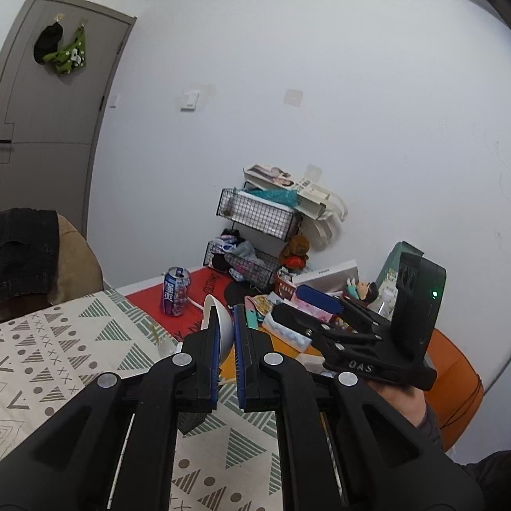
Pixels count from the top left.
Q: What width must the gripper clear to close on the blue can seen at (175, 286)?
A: 5.8 cm, roughly.
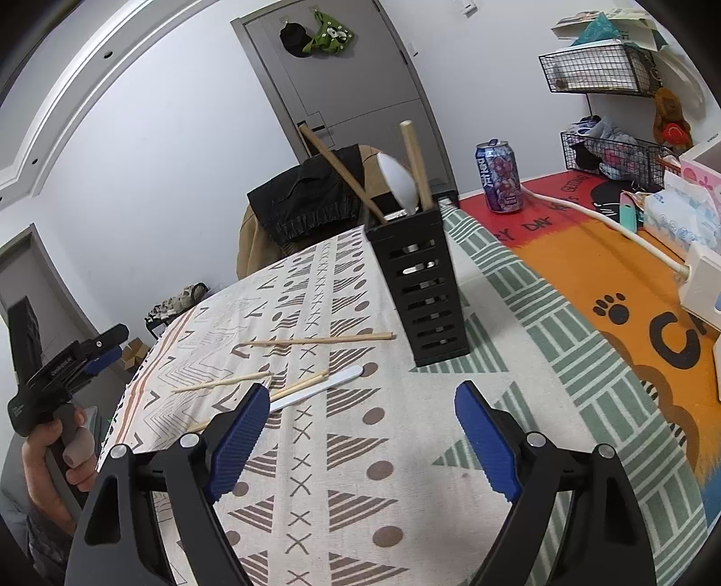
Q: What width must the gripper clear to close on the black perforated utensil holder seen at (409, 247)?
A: 4.4 cm, roughly.
